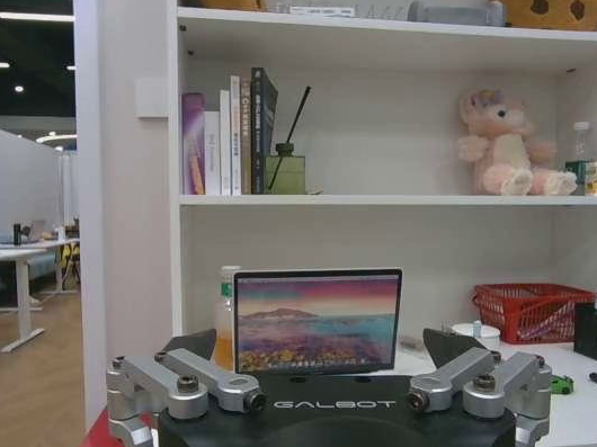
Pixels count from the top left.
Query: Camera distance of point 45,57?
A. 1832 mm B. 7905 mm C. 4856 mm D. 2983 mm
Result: C. 4856 mm
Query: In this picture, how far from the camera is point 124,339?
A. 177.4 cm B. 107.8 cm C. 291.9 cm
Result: B. 107.8 cm
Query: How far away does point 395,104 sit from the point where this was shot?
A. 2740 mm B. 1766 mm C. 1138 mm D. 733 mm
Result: C. 1138 mm
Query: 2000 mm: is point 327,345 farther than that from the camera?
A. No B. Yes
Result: A. No
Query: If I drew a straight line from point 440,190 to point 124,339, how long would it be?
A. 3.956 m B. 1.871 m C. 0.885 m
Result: C. 0.885 m
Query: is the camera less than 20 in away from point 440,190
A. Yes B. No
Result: B. No
